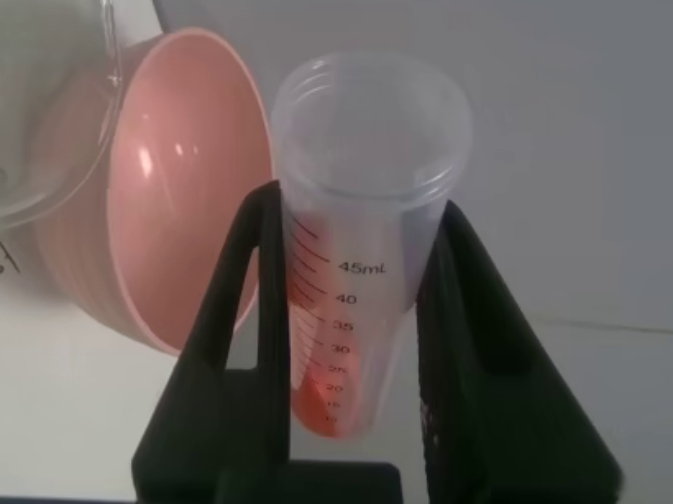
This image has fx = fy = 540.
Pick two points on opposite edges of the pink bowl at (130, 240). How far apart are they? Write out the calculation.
True span ≈ 14.0 cm
Edges: (92, 316), (232, 48)
Apparent span = √((232 − 92)² + (316 − 48)²) = 302 px
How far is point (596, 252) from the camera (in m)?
0.348
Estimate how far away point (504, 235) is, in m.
0.358
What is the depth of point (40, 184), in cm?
20.5
